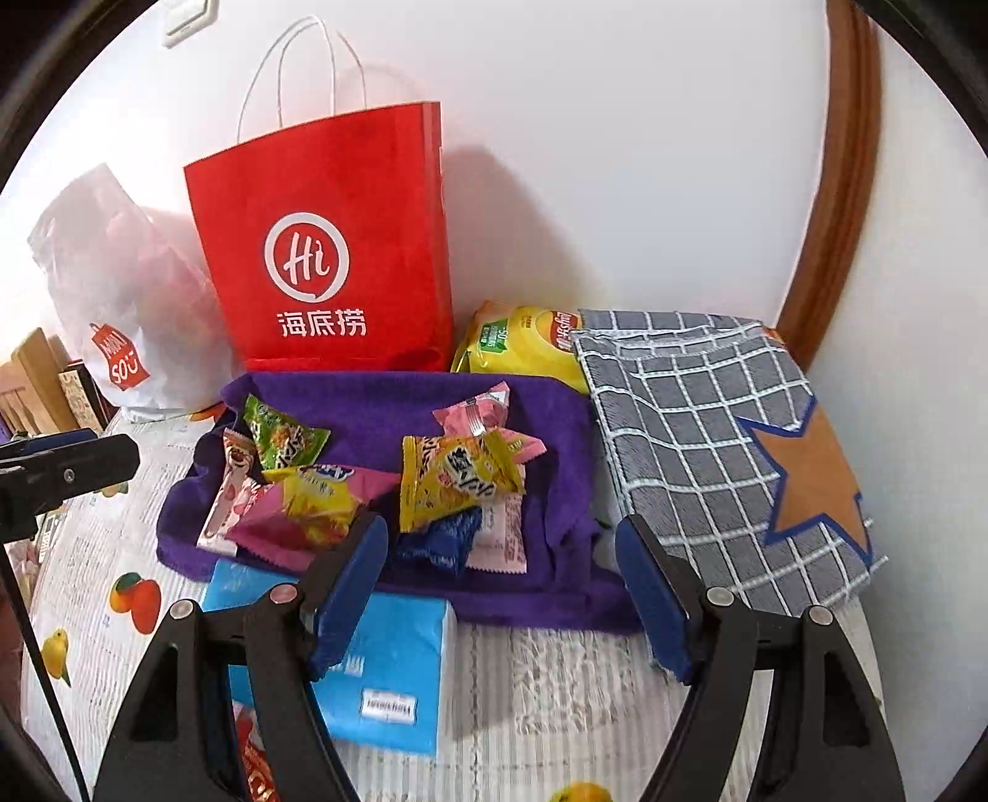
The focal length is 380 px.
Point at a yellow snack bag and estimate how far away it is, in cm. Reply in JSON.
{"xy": [451, 474], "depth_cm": 22.8}
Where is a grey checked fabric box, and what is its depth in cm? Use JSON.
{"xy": [674, 380], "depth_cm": 34.5}
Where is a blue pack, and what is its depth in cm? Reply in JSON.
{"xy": [389, 689], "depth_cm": 14.2}
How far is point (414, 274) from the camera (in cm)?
28.0
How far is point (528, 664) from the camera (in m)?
0.204
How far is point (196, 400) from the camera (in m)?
0.335
